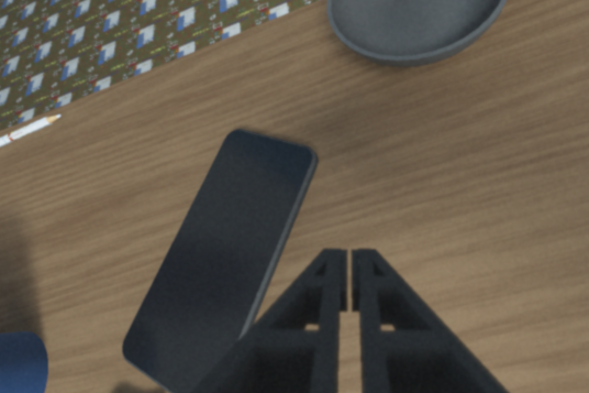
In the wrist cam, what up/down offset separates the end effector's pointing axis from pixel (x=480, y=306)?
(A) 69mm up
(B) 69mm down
(B)
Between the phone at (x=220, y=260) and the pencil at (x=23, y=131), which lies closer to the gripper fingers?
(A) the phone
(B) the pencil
(A)
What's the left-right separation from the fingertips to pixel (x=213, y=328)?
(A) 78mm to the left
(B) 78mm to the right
(A)
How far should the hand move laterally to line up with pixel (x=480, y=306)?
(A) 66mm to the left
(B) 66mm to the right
(B)
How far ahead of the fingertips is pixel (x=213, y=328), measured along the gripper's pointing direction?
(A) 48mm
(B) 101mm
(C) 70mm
(C)
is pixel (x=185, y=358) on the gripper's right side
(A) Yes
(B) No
(B)
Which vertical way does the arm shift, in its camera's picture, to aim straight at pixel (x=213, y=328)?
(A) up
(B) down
(B)
